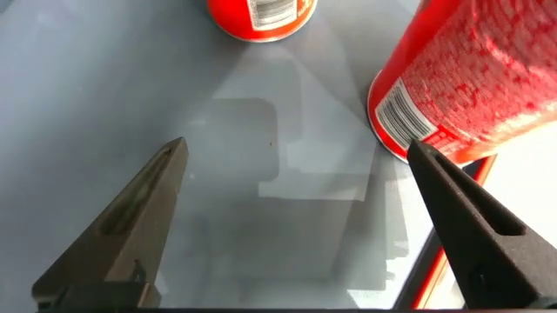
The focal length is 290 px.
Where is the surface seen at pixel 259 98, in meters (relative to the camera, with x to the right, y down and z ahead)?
(-0.011, -0.036, 0.162)

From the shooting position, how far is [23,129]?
6.65 inches

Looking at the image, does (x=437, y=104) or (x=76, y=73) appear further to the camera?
(x=76, y=73)

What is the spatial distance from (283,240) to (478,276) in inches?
3.27

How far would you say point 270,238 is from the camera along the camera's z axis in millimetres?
144

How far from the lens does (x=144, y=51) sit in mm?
174

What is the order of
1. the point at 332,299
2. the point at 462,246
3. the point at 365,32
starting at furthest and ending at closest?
the point at 365,32
the point at 332,299
the point at 462,246

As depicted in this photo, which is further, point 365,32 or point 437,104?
point 365,32

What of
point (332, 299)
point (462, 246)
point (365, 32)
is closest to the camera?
point (462, 246)

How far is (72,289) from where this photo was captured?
6.2cm

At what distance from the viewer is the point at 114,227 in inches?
3.25

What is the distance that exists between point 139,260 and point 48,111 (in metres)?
0.145

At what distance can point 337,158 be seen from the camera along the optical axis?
15.1 cm

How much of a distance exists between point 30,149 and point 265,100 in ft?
0.465

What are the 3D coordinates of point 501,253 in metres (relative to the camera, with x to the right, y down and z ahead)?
(0.058, 0.024, 0.073)

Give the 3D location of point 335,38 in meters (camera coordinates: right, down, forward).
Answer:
(0.034, -0.073, 0.167)

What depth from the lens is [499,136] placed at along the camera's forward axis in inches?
4.00

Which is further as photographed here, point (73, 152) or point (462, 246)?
point (73, 152)

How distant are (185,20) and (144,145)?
0.273 ft

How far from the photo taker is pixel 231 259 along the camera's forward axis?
143 millimetres

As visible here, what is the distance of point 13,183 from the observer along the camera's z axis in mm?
161

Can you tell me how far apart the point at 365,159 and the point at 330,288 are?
0.067 meters

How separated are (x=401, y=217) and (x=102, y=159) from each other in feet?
0.544
